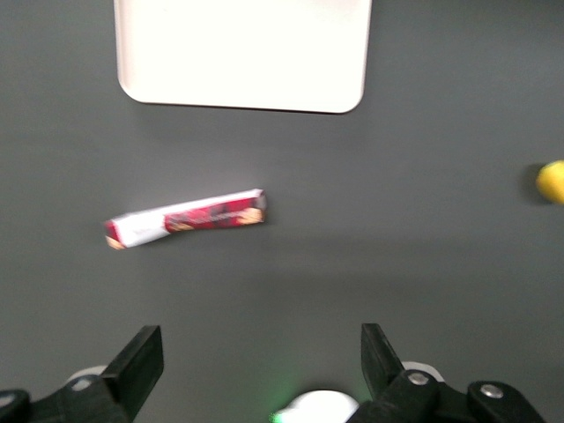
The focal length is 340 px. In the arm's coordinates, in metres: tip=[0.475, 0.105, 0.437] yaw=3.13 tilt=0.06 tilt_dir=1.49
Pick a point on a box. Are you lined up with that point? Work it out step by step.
Box: pixel (187, 219)
Spot straight below the gripper: (276, 195)
Gap right in the picture ~ -0.130 m
Gap up in the picture ~ -0.028 m
Picture right, in the arm's axes = (cos(yaw), sin(yaw)) = (cos(3.13), sin(3.13)) = (-1.000, 0.012)
Picture up, in the arm's axes = (-sin(yaw), cos(yaw)) = (-0.012, -1.000)
Move = gap right * picture right + gap up * picture up = -0.130 * (-1.000, 0.012) + (-0.028) * (-0.012, -1.000) = (0.130, 0.026) m
Target = tip + move = (0.475, 0.105) + (0.130, 0.026) = (0.605, 0.131) m
Length of the move = sqrt(0.130**2 + 0.026**2) = 0.133 m
Lined up (within 0.02 m)? 0.133 >= 0.02, so no
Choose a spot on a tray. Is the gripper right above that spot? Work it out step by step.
Tray: pixel (242, 53)
Spot straight below the gripper: (276, 195)
Gap right in the picture ~ -0.043 m
Gap up in the picture ~ 0.207 m
Picture right, in the arm's axes = (cos(yaw), sin(yaw)) = (cos(3.13), sin(3.13)) = (-1.000, 0.012)
Picture up, in the arm's axes = (-sin(yaw), cos(yaw)) = (-0.012, -1.000)
Move = gap right * picture right + gap up * picture up = -0.043 * (-1.000, 0.012) + 0.207 * (-0.012, -1.000) = (0.041, -0.208) m
Target = tip + move = (0.475, 0.105) + (0.041, -0.208) = (0.516, -0.103) m
Length of the move = sqrt(0.041**2 + (-0.208)**2) = 0.212 m
Lined up (within 0.02 m)? 0.212 >= 0.02, so no
